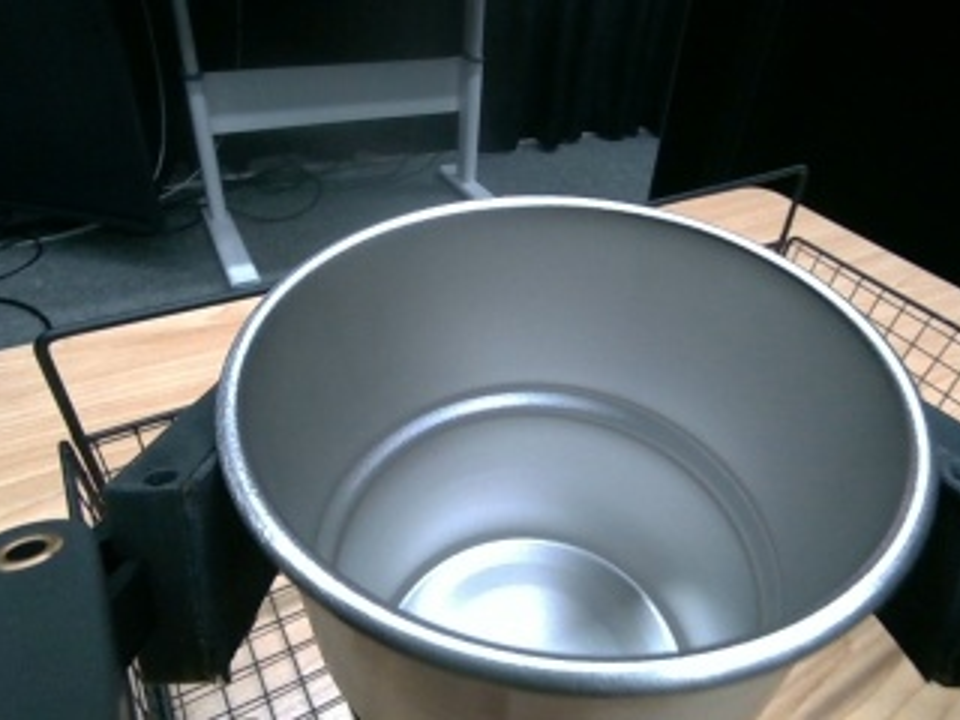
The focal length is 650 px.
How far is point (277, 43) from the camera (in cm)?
174.5
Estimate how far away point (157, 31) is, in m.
1.601
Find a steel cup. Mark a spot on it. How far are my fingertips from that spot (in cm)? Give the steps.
Where the fingertips would meet: at (535, 403), depth ≈ 11.4 cm
Steel cup: at (574, 451), depth ≈ 10.9 cm
Ahead = object depth - fingertip depth = 10.9 - 11.4 = -0.5 cm
Right of the fingertips ≈ 0.6 cm
Down from the fingertips ≈ 0.8 cm
Total distance = sqrt(ahead^2 + right^2 + down^2) = sqrt((-0.5)^2 + 0.6^2 + 0.8^2) = 1.1 cm
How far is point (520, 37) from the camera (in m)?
2.130
